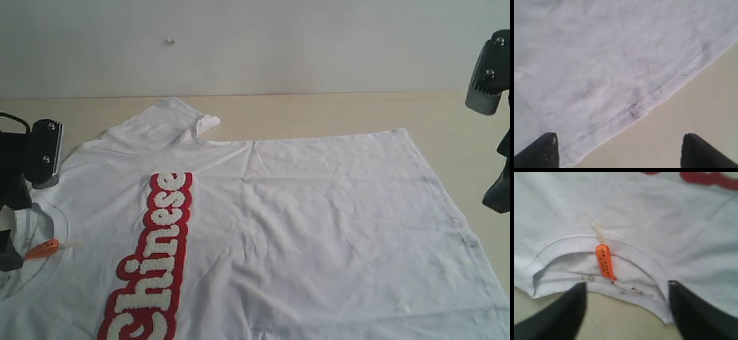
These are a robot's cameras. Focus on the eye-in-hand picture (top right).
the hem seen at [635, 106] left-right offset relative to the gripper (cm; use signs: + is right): 2.2
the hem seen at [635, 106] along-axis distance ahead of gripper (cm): 16.4
